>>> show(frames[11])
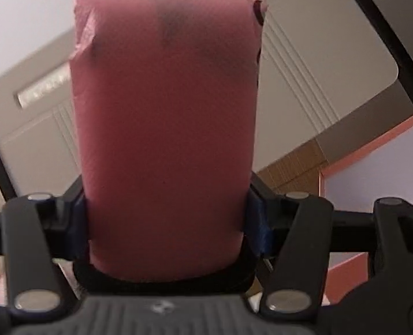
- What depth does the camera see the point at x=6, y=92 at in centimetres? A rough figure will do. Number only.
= 69
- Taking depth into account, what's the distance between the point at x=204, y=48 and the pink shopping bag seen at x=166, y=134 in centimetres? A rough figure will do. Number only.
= 2
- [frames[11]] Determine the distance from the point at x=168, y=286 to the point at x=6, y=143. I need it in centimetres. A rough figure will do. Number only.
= 67
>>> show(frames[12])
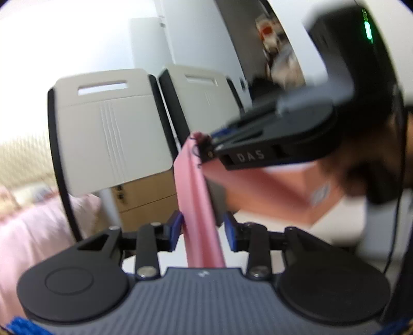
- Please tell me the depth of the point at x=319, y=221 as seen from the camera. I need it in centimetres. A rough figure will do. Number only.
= 33
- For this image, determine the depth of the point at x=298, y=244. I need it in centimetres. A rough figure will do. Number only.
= 7
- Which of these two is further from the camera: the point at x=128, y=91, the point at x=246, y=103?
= point at x=246, y=103
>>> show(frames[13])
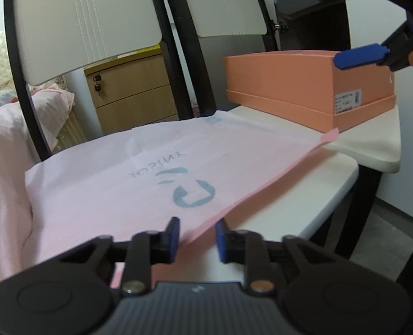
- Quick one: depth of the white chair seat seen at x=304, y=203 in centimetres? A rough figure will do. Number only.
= 19
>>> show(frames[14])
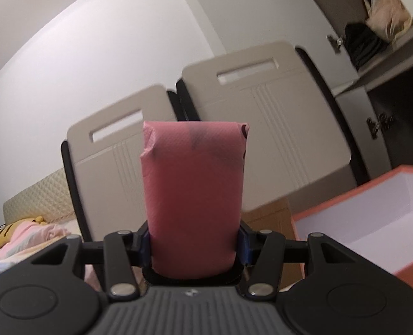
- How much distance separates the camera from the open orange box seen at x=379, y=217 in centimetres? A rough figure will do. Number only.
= 41
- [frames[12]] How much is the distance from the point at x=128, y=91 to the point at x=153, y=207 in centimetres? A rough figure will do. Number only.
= 63
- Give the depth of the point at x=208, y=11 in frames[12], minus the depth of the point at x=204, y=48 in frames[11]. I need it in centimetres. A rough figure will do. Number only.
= 74
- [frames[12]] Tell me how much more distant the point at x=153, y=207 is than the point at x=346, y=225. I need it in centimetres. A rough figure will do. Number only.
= 69
